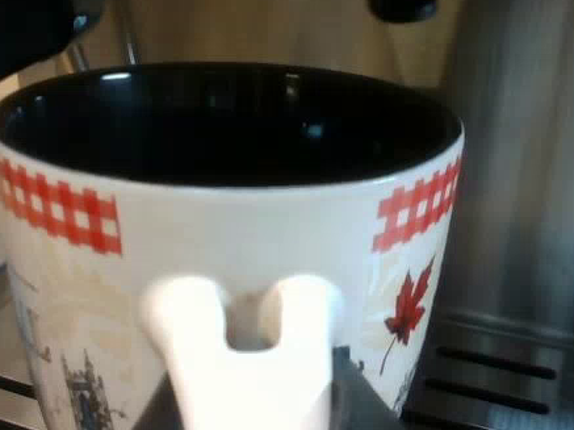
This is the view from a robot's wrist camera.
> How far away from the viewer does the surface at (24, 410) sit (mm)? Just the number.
248
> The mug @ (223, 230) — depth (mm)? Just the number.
110
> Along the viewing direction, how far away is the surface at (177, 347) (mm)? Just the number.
102
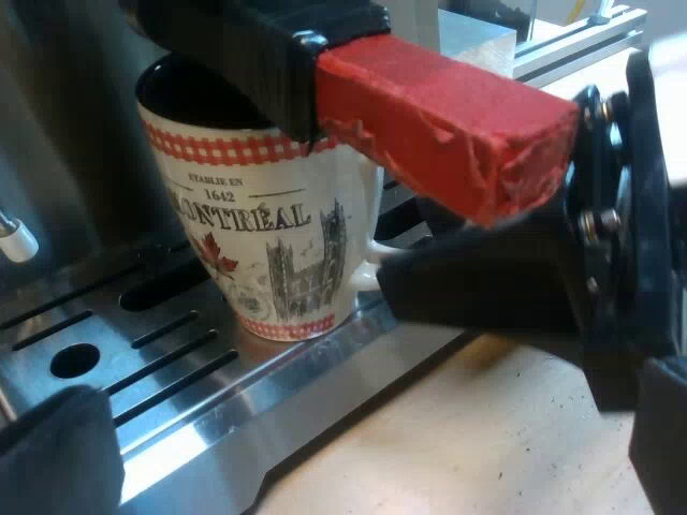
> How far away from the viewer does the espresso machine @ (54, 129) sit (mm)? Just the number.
269
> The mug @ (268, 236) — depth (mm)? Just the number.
210
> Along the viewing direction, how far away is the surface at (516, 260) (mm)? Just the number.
173
